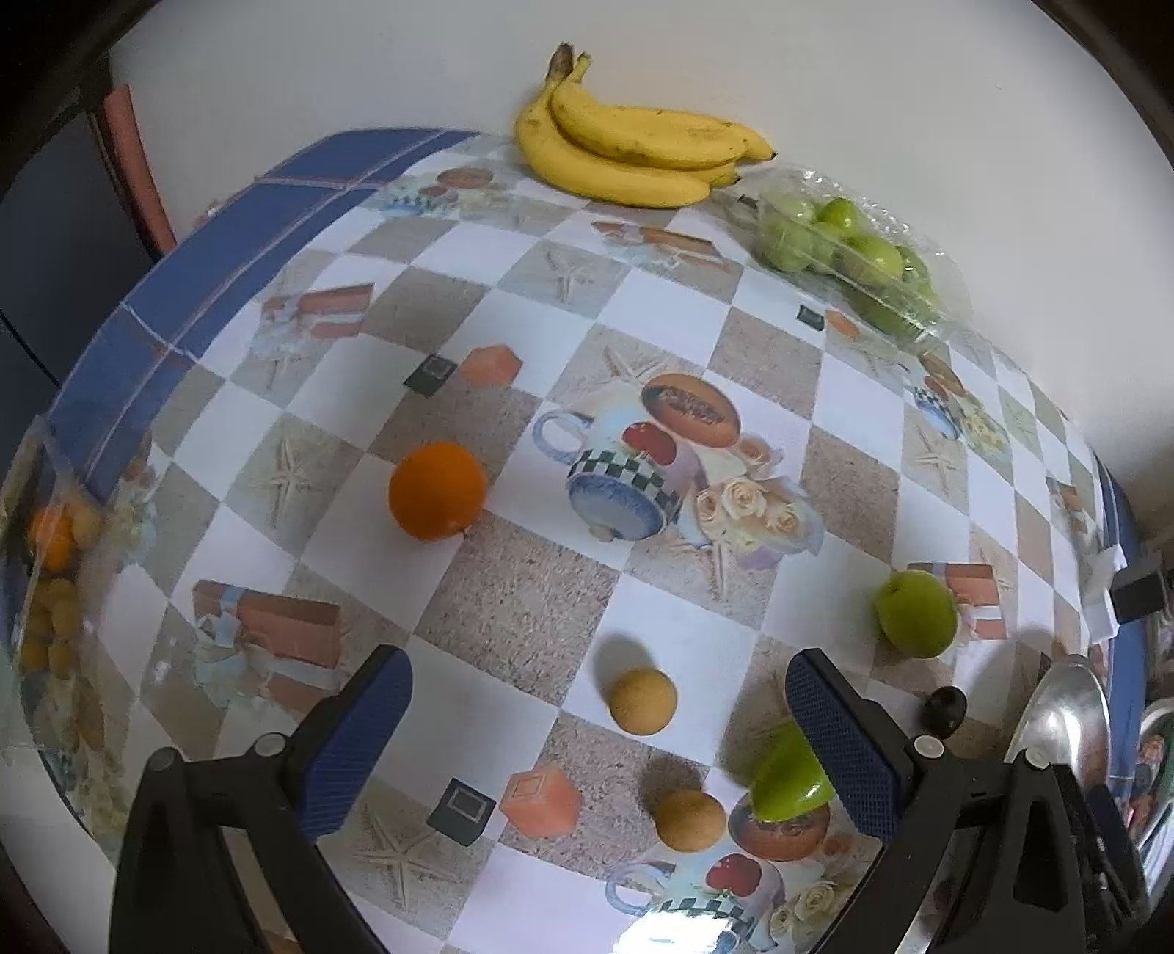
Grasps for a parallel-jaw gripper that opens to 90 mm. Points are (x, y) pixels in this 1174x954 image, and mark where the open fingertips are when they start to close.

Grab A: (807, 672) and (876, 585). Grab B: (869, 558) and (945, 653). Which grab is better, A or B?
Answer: B

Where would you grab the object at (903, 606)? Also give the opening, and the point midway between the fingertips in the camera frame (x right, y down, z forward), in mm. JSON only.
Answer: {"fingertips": [[857, 587], [939, 663]], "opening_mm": 69, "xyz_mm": [149, 54, 178]}

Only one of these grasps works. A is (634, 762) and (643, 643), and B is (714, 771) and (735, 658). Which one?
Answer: A

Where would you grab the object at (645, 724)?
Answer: [[627, 761], [650, 644]]

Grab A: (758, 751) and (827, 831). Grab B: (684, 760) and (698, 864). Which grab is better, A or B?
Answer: B

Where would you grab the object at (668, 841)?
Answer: [[641, 856], [726, 774]]

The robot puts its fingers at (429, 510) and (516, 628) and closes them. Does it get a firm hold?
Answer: No

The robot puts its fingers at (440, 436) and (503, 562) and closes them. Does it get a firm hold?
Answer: Yes

